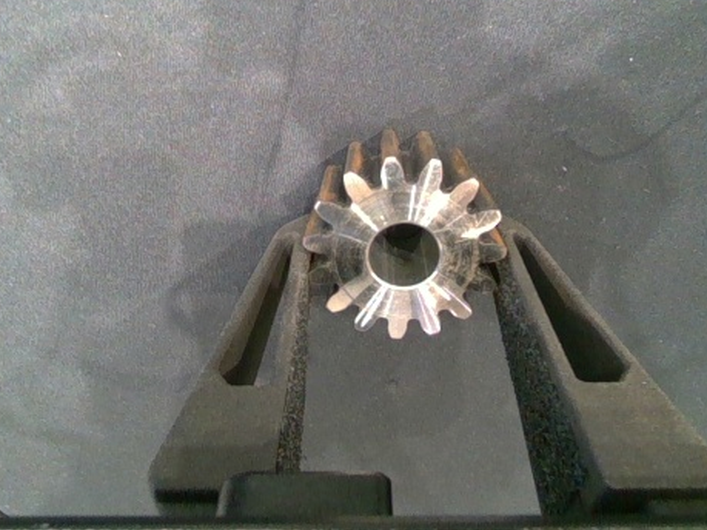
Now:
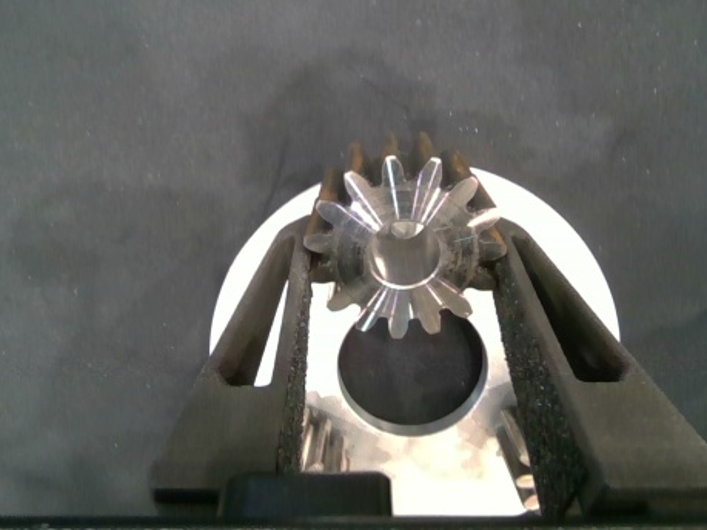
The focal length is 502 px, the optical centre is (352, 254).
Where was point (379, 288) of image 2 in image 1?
moved
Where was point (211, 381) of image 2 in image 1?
on the gripper
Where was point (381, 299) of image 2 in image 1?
moved
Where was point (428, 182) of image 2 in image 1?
moved
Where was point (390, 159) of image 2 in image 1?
moved
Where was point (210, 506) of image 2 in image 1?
on the gripper
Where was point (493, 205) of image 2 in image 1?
moved
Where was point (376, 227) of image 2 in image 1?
moved
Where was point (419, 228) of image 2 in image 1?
moved
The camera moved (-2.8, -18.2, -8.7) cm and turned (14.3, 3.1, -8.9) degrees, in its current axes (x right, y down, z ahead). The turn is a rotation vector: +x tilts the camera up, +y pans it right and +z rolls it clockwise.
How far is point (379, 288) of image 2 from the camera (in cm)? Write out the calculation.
In image 1: it moved, so can't triangulate
Depth ≈ 10.5 cm
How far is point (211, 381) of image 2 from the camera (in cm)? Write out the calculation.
In image 1: it moves with the camera, so can't triangulate
Depth ≈ 7.7 cm
